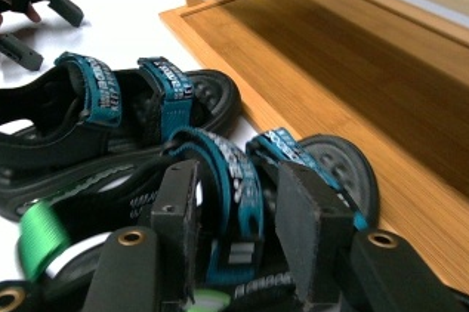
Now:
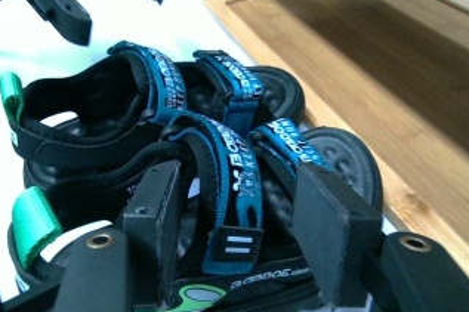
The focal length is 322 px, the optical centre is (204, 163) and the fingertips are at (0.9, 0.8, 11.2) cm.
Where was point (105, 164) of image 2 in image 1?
[55, 164]
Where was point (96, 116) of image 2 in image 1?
[50, 122]
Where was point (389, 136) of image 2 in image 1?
[320, 126]
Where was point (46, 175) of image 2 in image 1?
[1, 177]
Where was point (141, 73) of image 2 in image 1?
[77, 78]
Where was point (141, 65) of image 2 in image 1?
[78, 72]
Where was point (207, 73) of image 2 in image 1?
[146, 77]
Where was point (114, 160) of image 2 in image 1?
[63, 159]
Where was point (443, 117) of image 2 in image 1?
[369, 106]
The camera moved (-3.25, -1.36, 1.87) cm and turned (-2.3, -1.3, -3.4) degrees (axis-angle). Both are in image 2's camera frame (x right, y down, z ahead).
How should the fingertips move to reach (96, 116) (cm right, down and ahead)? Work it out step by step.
Same point in image 1: (50, 122)
Lens distortion: small
With the camera's turn undone = (50, 122) rotated by (2.3, 1.3, 3.4) degrees = (61, 100)
Parallax in x = 61 − 96 = -35 px
Pixels from centre = 61 − 204 = -143 px
Depth = (focal length × move right − pixels from centre × move ahead) ÷ parallax = (322 × (-3.25) − (-143) × 1.87) ÷ (-35) = (-1046.5 − (-267.41)) ÷ (-35) = -779.09 ÷ (-35) = 22.3 cm
Right of the camera = (x − centre x) × depth ÷ focal length = (96 − 204) × 22.3 ÷ 322 = -7.5 cm
Down from the camera = (y − centre y) × depth ÷ focal length = (116 − 163) × 22.3 ÷ 322 = -3.3 cm
From the fingertips = (right, down, depth) − fingertips = (-7.5, -3.3, 22.3) − (0.9, 0.8, 11.2) = (-8.4, -4.1, 11.1) cm
Between the fingers? no
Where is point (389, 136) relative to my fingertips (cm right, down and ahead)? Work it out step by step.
Same point in image 1: (320, 126)
Lens distortion: small
With the camera's turn undone = (320, 126) rotated by (2.3, 1.3, 3.4) degrees = (331, 120)
Parallax in x = 331 − 389 = -58 px
Pixels from centre = 331 − 204 = 127 px
Depth = (focal length × move right − pixels from centre × move ahead) ÷ parallax = (322 × (-3.25) − 127 × 1.87) ÷ (-58) = (-1046.5 − 237.49) ÷ (-58) = -1283.99 ÷ (-58) = 22.1 cm
Right of the camera = (x − centre x) × depth ÷ focal length = (389 − 204) × 22.1 ÷ 322 = 12.7 cm
Down from the camera = (y − centre y) × depth ÷ focal length = (136 − 163) × 22.1 ÷ 322 = -1.9 cm
From the fingertips = (right, down, depth) − fingertips = (12.7, -1.9, 22.1) − (0.9, 0.8, 11.2) = (11.8, -2.7, 10.9) cm
Between the fingers? no
